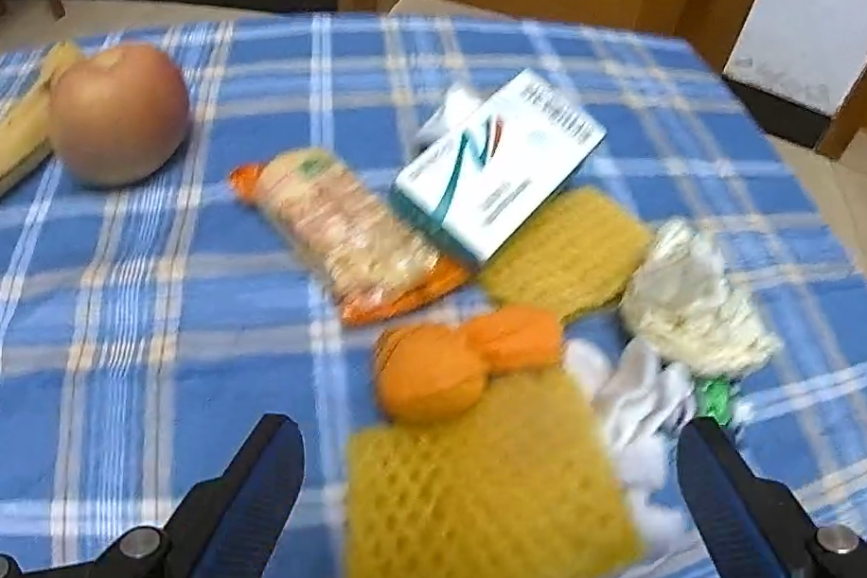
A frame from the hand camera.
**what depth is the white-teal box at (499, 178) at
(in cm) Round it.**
23 centimetres.

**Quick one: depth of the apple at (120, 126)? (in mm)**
208 millimetres.

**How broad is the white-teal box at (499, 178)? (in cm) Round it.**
5 centimetres.

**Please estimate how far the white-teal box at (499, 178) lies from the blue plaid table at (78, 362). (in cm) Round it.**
19 centimetres.

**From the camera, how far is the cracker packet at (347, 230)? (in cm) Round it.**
22 centimetres.

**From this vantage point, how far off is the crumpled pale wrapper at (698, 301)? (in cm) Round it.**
21 centimetres.

